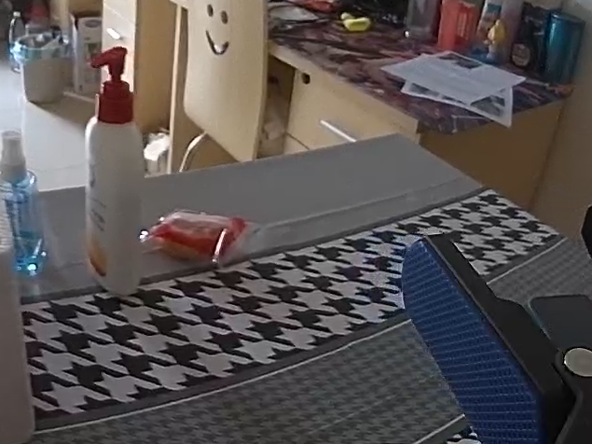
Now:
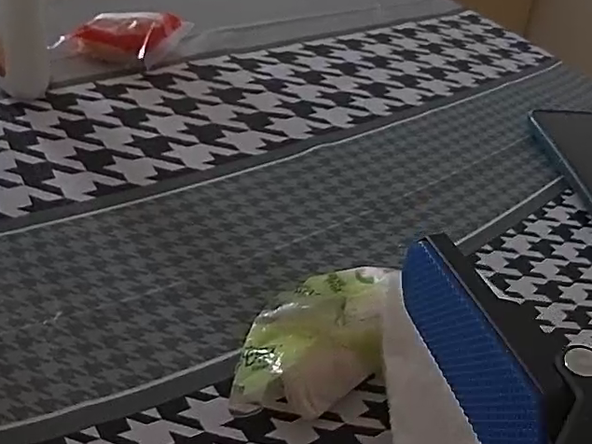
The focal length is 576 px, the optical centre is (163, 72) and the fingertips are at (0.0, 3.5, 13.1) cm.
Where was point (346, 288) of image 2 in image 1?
out of view
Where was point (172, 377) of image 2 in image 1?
out of view
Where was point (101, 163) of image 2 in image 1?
[187, 357]
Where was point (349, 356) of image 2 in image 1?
out of view
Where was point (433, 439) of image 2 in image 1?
out of view
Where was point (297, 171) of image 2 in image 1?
[339, 363]
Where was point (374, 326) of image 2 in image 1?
out of view
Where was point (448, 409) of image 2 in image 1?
out of view
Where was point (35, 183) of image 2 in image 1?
[138, 373]
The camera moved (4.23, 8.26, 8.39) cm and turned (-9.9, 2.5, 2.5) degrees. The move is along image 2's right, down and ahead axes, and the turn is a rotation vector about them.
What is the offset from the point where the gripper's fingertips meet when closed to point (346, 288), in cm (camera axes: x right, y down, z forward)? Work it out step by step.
In image 1: out of view, so can't triangulate
Estimated depth ≈ 21.3 cm
Right of the camera ≈ 7.4 cm
Down from the camera ≈ 8.8 cm
From the fingertips = (right, down, depth) − fingertips = (7.4, 8.8, 21.3) − (0.0, 3.5, 13.1) = (7.4, 5.3, 8.2) cm
Between the fingers? no
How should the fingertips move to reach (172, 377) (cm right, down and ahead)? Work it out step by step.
In image 1: out of view, so can't triangulate
Estimated depth ≈ 19.7 cm
Right of the camera ≈ 0.4 cm
Down from the camera ≈ 11.6 cm
From the fingertips = (right, down, depth) − fingertips = (0.4, 11.6, 19.7) − (0.0, 3.5, 13.1) = (0.4, 8.1, 6.6) cm
Between the fingers? no
